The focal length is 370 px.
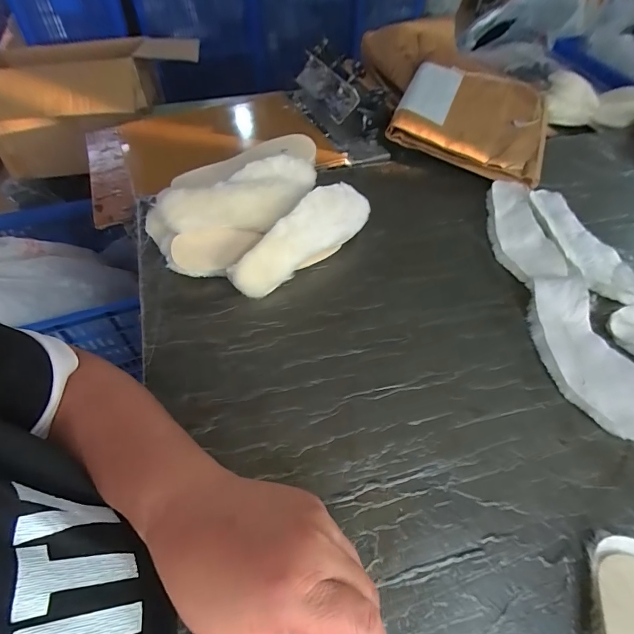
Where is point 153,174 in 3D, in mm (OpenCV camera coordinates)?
(-422, -365, 959)

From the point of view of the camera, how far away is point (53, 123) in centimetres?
90.8

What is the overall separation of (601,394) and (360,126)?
2.055ft

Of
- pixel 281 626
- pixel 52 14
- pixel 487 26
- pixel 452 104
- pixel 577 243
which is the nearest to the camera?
pixel 281 626

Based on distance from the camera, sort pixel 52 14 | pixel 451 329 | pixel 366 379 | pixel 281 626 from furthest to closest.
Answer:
pixel 52 14 > pixel 451 329 > pixel 366 379 > pixel 281 626

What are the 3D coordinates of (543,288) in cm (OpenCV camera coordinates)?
(31.4, -3.9, 52.5)

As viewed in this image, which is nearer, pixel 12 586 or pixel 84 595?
pixel 12 586

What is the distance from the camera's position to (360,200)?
0.599 metres

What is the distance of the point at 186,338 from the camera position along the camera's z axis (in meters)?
0.476

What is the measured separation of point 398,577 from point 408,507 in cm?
6.2

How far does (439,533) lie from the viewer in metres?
0.361

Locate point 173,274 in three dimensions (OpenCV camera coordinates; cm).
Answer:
(-20.6, -6.0, 53.0)

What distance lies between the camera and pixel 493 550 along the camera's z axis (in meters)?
0.355

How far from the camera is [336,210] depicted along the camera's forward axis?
1.832 feet

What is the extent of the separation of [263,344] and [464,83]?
2.403 feet

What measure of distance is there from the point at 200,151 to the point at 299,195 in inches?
15.32

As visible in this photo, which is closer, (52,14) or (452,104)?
(452,104)

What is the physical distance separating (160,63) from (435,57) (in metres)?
0.629

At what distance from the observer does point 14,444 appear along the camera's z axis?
19.8 cm

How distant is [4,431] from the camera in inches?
7.70

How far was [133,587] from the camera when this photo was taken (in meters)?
0.212

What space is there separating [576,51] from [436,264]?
101.1 centimetres
